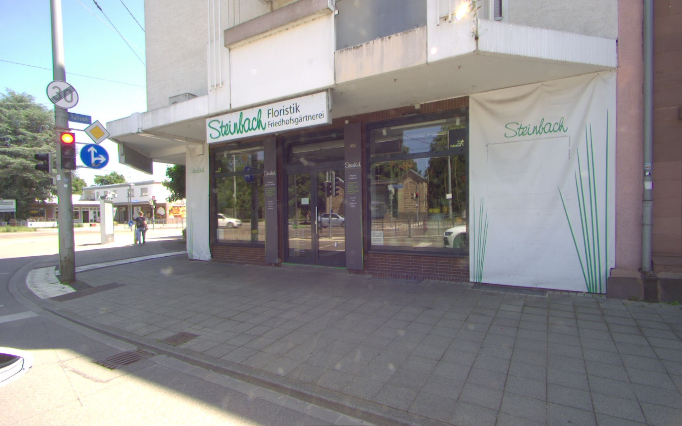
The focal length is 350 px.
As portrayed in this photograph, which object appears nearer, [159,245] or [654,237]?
[654,237]

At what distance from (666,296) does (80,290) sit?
1020 cm

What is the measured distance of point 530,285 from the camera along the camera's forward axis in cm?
581

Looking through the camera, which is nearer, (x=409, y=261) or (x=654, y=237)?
(x=654, y=237)

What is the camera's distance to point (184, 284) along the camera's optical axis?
724cm

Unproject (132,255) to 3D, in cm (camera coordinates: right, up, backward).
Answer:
(-741, -123, -1239)

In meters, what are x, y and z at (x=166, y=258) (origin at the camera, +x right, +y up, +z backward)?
(-5.48, -1.19, -10.94)

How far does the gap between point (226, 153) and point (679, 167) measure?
9.54 meters

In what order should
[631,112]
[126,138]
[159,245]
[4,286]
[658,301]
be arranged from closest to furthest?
[658,301]
[631,112]
[4,286]
[126,138]
[159,245]

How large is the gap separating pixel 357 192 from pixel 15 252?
16297mm

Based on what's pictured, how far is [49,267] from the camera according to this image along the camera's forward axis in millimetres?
10314

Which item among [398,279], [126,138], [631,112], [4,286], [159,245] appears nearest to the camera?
[631,112]

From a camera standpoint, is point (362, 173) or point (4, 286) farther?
point (4, 286)

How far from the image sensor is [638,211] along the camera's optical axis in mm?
5104

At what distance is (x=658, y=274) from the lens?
493 centimetres

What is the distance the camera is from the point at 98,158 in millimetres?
8383

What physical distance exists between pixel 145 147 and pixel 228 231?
3760 millimetres

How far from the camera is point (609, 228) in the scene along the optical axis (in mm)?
5278

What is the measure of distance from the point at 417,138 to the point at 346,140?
6.33 ft

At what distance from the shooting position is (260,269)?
8.38 meters

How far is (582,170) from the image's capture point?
5423 millimetres

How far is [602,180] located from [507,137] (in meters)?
1.52

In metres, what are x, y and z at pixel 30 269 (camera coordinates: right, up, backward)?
(-9.02, -1.41, -10.10)
